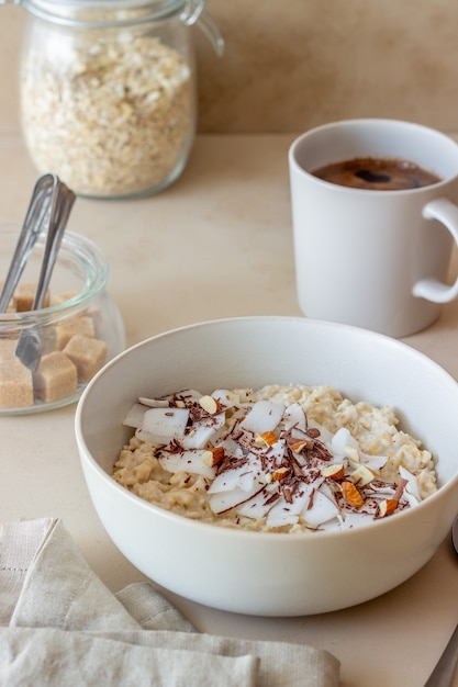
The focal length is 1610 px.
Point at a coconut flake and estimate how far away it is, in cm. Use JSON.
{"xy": [186, 463], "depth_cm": 63.6}
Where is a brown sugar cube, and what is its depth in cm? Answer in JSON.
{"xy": [55, 376], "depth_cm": 70.7}
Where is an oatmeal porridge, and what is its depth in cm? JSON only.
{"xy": [274, 458], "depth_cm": 63.3}
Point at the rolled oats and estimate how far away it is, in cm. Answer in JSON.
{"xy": [109, 112], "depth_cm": 82.7}
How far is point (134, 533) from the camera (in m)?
0.59
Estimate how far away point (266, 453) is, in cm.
63.7
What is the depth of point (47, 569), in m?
0.60
